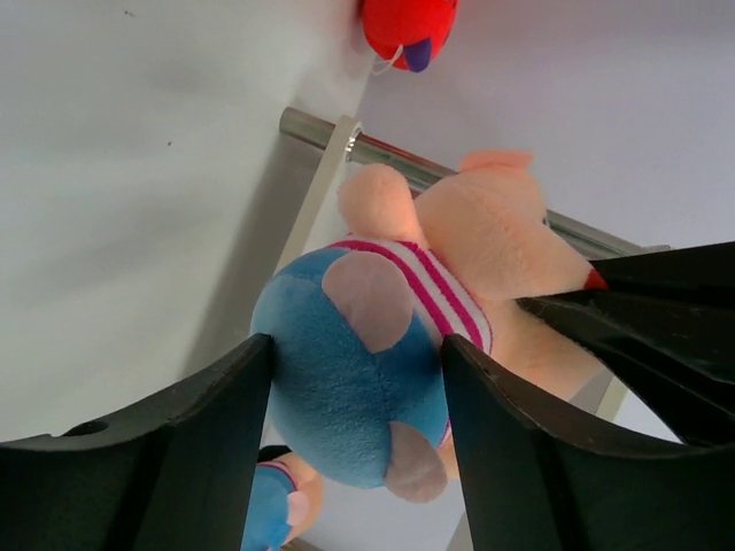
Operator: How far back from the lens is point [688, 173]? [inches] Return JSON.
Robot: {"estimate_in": 22.1}
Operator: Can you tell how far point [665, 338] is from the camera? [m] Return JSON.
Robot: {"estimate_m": 0.136}
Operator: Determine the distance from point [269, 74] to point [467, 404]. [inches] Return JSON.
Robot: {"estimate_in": 11.9}
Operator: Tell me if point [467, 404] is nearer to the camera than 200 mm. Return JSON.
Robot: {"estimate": true}
